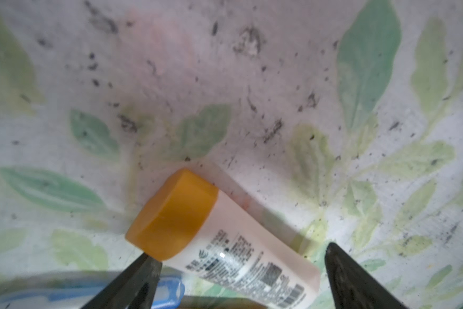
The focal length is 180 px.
- How close are the fingertips to the bottle at (192, 228), distance-wise, in mm?
- 38 millimetres
